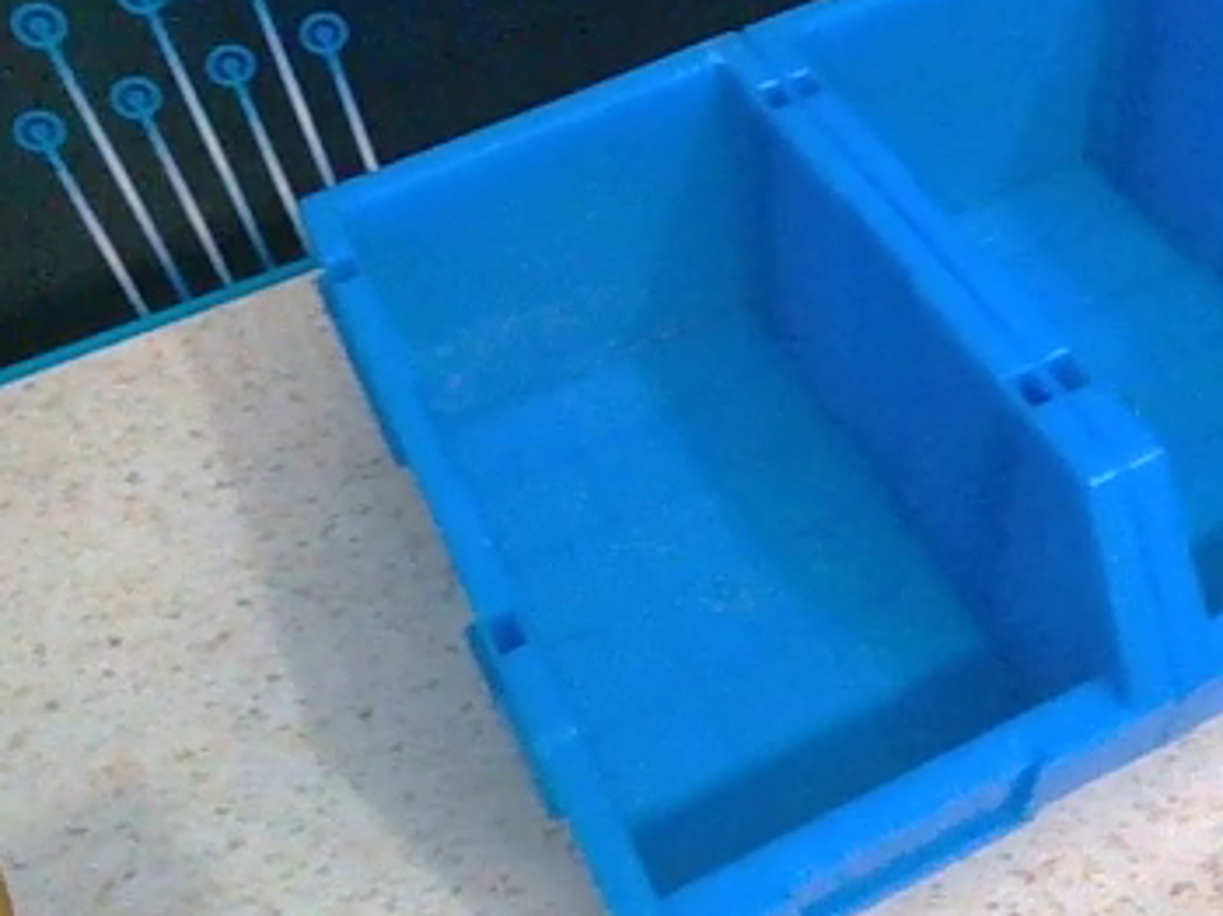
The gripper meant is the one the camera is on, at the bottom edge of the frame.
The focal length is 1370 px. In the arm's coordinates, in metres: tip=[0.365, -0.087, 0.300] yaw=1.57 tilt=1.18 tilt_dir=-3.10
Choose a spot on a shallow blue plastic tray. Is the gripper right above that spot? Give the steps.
Shallow blue plastic tray: at (924, 389)
Where the gripper would land: below the picture
Offset right in the picture ≈ 0.049 m
Offset up in the picture ≈ 0.223 m
Picture right, in the arm's axes = (cos(yaw), sin(yaw)) = (cos(1.57), sin(1.57)) = (0.001, 1.000)
Picture up, in the arm's axes = (-sin(yaw), cos(yaw)) = (-1.000, 0.001)
Move = offset right · picture right + offset up · picture up = 0.049 · (0.001, 1.000) + 0.223 · (-1.000, 0.001) = (-0.223, 0.049) m
Goal = tip + move = (0.365, -0.087) + (-0.223, 0.049) = (0.142, -0.038) m
Distance to move = √((-0.223)² + 0.049²) = 0.228 m
Lined up (within 0.02 m)? 0.228 ≥ 0.02, so no
